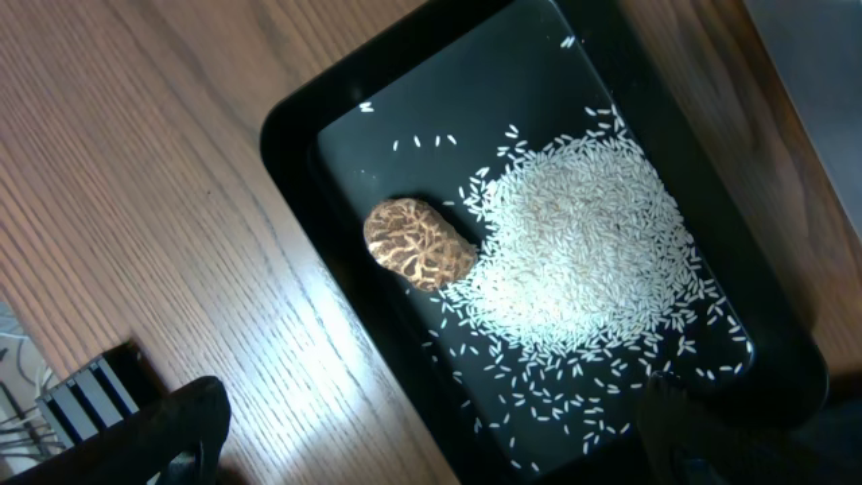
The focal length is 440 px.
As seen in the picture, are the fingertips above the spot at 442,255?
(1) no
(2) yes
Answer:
(1) no
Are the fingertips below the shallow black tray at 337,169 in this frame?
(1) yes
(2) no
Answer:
(1) yes
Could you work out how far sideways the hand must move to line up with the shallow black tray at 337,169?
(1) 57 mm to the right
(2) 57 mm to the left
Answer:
(2) 57 mm to the left
